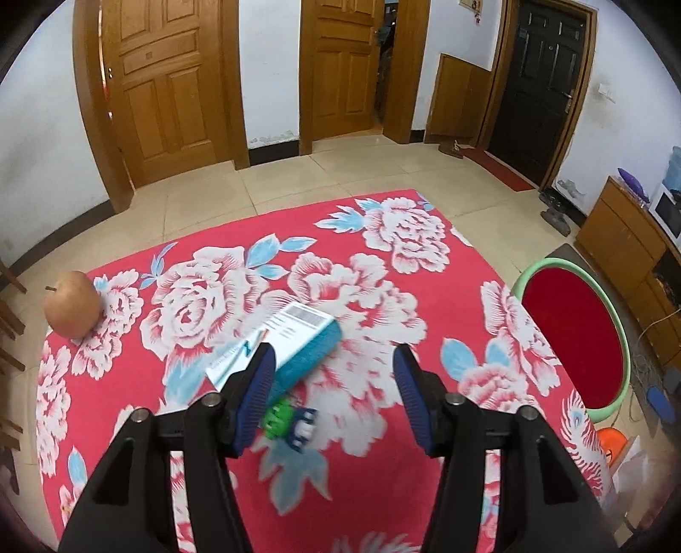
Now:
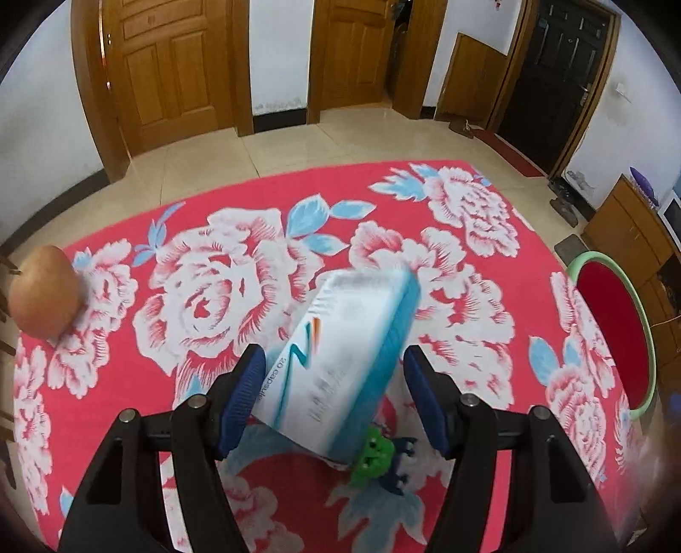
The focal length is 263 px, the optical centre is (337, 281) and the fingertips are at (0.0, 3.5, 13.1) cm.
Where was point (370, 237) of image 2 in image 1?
[307, 264]
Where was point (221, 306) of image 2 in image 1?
[199, 316]
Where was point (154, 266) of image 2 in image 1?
[155, 289]
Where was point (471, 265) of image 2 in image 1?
[390, 281]
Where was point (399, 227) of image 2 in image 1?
[332, 255]
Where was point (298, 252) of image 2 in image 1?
[252, 278]
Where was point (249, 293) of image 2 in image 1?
[217, 307]
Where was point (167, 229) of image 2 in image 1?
[165, 262]
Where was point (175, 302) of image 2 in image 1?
[169, 313]
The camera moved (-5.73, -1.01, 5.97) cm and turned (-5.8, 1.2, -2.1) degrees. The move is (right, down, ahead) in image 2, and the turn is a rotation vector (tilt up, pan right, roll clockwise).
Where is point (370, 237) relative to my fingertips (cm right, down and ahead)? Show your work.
In image 1: (307, 264)
Lens distortion: small
Corrected for the turn = (307, 264) rotated by (5.8, -1.2, 2.1) degrees = (302, 236)
Shift in x = 302 − 370 = -68 px
Pixels from centre = 302 − 337 = -35 px
Depth = (focal length × move right − pixels from centre × move ahead) / shift = (263 × (-5.73) − (-35) × 5.97) / (-68) = (-1506.99 − (-208.95)) / (-68) = -1298.04 / (-68) = 19.1 cm
Right of the camera = (x − centre x) × depth / focal length = (370 − 337) × 19.1 / 263 = 2.4 cm
Down from the camera = (y − centre y) × depth / focal length = (237 − 281) × 19.1 / 263 = -3.2 cm
Offset = (right, down, depth) − fingertips = (2.4, -3.2, 19.1) − (0.0, 3.5, 13.1) = (2.4, -6.7, 6.0) cm
Between the fingers? no
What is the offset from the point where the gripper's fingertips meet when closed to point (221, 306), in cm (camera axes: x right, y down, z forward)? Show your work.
In image 1: (199, 316)
Lens distortion: too large to triangulate
Estimated depth ≈ 14.6 cm
Right of the camera ≈ -6.9 cm
Down from the camera ≈ 1.5 cm
Offset = (right, down, depth) − fingertips = (-6.9, 1.5, 14.6) − (0.0, 3.5, 13.1) = (-6.9, -2.0, 1.5) cm
Between the fingers? no
